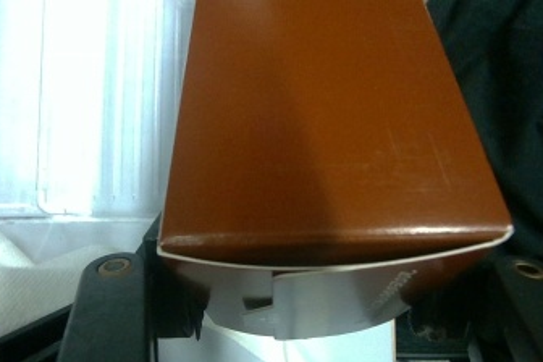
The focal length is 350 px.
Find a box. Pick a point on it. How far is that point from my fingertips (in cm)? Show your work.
Where the fingertips would meet: pixel (296, 217), depth: about 11.4 cm
Box: pixel (328, 128), depth: about 7.5 cm
Forward = object depth - fingertip depth = 7.5 - 11.4 = -3.9 cm
Right of the fingertips: about 0.4 cm
Down from the fingertips: about -2.1 cm
Straight-line distance = sqrt(forward^2 + right^2 + down^2) = sqrt((-3.9)^2 + 0.4^2 + (-2.1)^2) = 4.4 cm
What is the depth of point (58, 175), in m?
0.190
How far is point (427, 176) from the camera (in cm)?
6.8
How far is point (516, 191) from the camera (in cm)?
26.6
